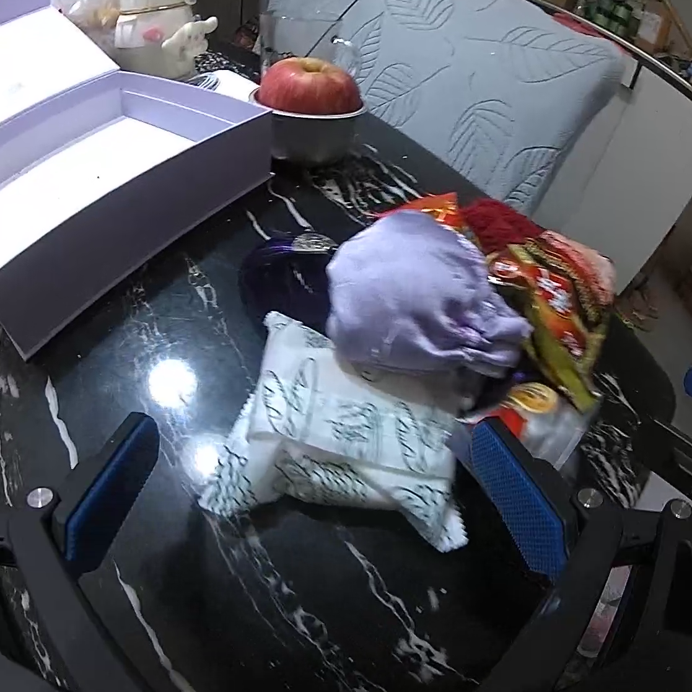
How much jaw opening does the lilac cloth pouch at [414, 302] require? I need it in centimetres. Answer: 5.9 centimetres
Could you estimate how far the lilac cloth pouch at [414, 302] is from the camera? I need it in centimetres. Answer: 11.5 centimetres
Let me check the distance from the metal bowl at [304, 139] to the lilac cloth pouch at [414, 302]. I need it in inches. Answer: 7.8 inches
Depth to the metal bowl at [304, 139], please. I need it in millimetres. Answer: 267 millimetres
